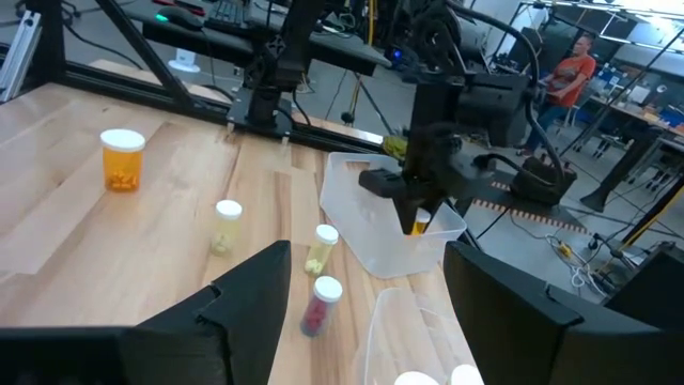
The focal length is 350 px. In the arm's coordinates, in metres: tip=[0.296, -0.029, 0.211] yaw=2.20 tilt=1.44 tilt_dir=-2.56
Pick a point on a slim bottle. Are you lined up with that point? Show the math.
Slim bottle: at (229, 209)
Spot straight below the gripper: below the image
Gap right in the image ~ -0.083 m
Gap up in the image ~ 0.227 m
Image right, in the arm's axes = (cos(yaw), sin(yaw)) = (cos(2.20), sin(2.20)) = (-0.589, 0.808)
Image up, in the arm's axes = (-sin(yaw), cos(yaw)) = (-0.808, -0.589)
Move = gap right * image right + gap up * image up = -0.083 * (-0.589, 0.808) + 0.227 * (-0.808, -0.589) = (-0.135, -0.201) m
Target = tip + move = (0.296, -0.029) + (-0.135, -0.201) = (0.161, -0.230) m
Distance to move = sqrt((-0.135)**2 + (-0.201)**2) = 0.242 m
Lined up (within 0.02 m)? 0.242 >= 0.02, so no
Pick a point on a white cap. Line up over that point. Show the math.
White cap: at (122, 140)
Spot straight below the gripper: below the image
Gap right in the image ~ -0.227 m
Gap up in the image ~ 0.290 m
Image right, in the arm's axes = (cos(yaw), sin(yaw)) = (cos(2.20), sin(2.20)) = (-0.589, 0.808)
Image up, in the arm's axes = (-sin(yaw), cos(yaw)) = (-0.808, -0.589)
Move = gap right * image right + gap up * image up = -0.227 * (-0.589, 0.808) + 0.290 * (-0.808, -0.589) = (-0.101, -0.354) m
Target = tip + move = (0.296, -0.029) + (-0.101, -0.354) = (0.195, -0.383) m
Distance to move = sqrt((-0.101)**2 + (-0.354)**2) = 0.368 m
Lined up already (within 0.02 m)? 0.368 >= 0.02, so no
